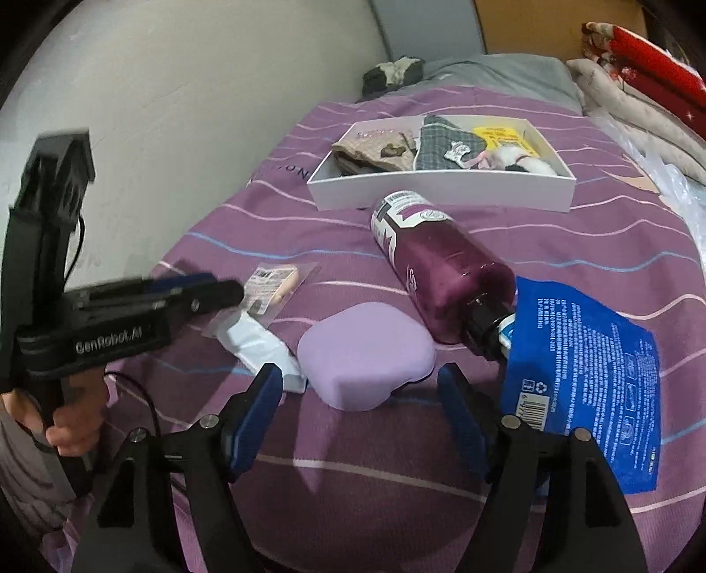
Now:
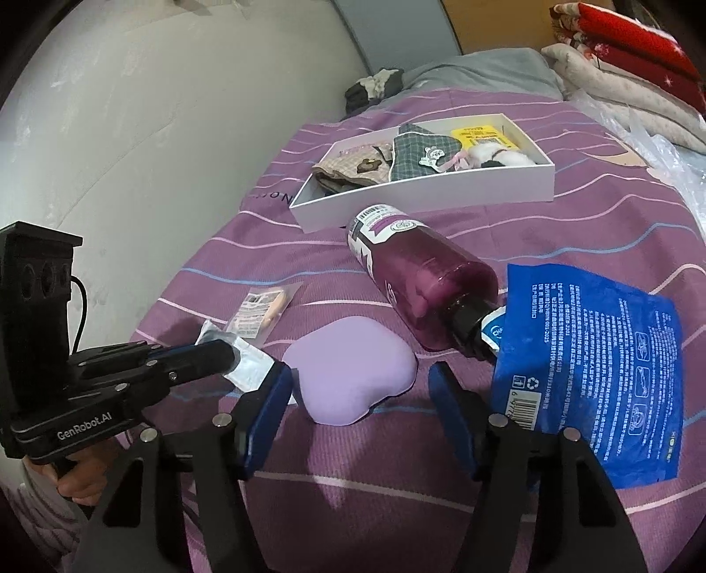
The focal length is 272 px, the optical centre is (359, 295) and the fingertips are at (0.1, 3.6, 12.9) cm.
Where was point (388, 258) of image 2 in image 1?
[413, 245]
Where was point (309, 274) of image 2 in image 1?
[324, 253]
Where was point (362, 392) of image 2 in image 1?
[380, 378]
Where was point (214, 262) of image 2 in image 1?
[223, 229]
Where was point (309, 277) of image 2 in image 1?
[325, 257]
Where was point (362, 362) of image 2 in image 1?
[385, 348]
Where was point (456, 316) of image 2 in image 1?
[474, 313]
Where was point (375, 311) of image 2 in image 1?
[391, 298]
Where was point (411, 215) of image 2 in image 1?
[436, 207]
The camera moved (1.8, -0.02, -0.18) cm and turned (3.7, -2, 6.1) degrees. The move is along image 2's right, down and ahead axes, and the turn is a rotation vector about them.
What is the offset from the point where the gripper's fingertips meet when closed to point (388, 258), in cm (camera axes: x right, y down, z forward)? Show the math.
Match in image 1: (413, 245)
Lens distortion: small
Corrected for the turn = (413, 245) rotated by (-3.7, 2, -6.1) degrees = (418, 257)
Parallax in x = 418 − 388 = 30 px
Pixels from centre = 418 − 359 = 59 px
Depth = (focal length × move right − pixels from centre × move ahead) / parallax = (272 × 1.8 − 59 × (-0.18)) / 30 = (489.6 − (-10.62)) / 30 = 500.22 / 30 = 16.7 cm
Right of the camera = (x − centre x) × depth / focal length = (388 − 359) × 16.7 / 272 = 1.8 cm
Down from the camera = (y − centre y) × depth / focal length = (258 − 295) × 16.7 / 272 = -2.3 cm
Offset = (right, down, depth) − fingertips = (1.8, -2.3, 16.7) − (0.1, 3.6, 12.9) = (1.7, -5.9, 3.8) cm
Between the fingers? no
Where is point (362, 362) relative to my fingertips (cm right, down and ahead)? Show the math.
Match in image 1: (385, 348)
Lens distortion: small
Corrected for the turn = (385, 348) rotated by (-3.7, 2, -6.1) degrees = (402, 363)
Parallax in x = 402 − 362 = 40 px
Pixels from centre = 402 − 359 = 43 px
Depth = (focal length × move right − pixels from centre × move ahead) / parallax = (272 × 1.8 − 43 × (-0.18)) / 40 = (489.6 − (-7.74)) / 40 = 497.34 / 40 = 12.4 cm
Right of the camera = (x − centre x) × depth / focal length = (362 − 359) × 12.4 / 272 = 0.1 cm
Down from the camera = (y − centre y) × depth / focal length = (362 − 295) × 12.4 / 272 = 3.1 cm
Offset = (right, down, depth) − fingertips = (0.1, 3.1, 12.4) − (0.1, 3.6, 12.9) = (0.0, -0.5, -0.5) cm
Between the fingers? yes
